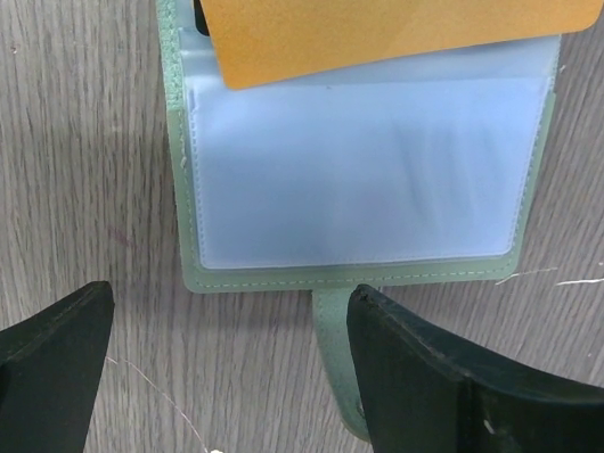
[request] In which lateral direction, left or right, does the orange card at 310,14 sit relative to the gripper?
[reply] The orange card at 310,14? right.
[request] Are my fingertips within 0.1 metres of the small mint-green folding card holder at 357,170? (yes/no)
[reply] Yes.
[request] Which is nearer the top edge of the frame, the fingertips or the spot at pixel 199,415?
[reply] The fingertips are closer to the top edge than the spot at pixel 199,415.
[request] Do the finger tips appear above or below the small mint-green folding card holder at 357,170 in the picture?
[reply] The finger tips appear below the small mint-green folding card holder at 357,170 in the picture.
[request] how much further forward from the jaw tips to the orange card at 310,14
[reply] Roughly 1.1 inches ahead of the tips.
